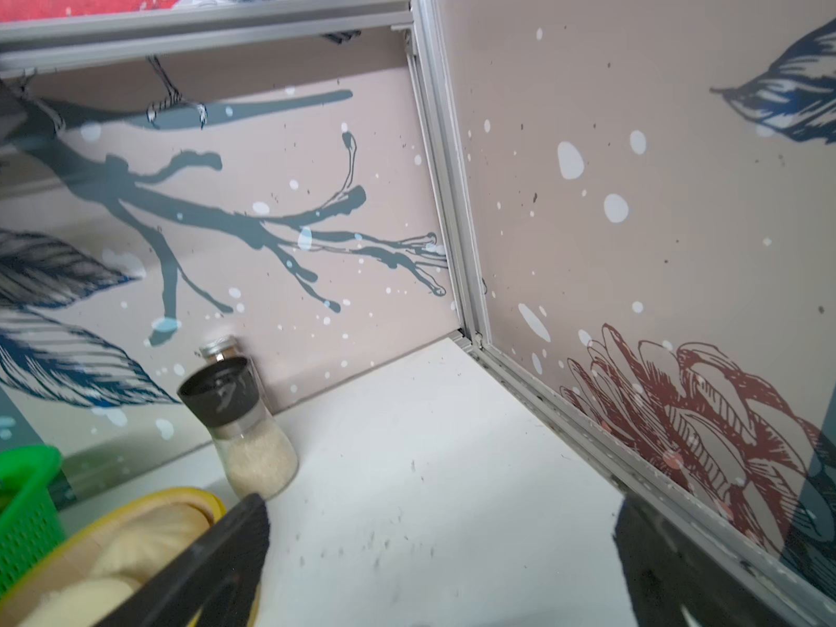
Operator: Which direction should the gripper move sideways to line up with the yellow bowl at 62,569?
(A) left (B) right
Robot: (A) left
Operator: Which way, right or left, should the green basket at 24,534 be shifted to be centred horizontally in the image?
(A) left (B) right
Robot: (B) right
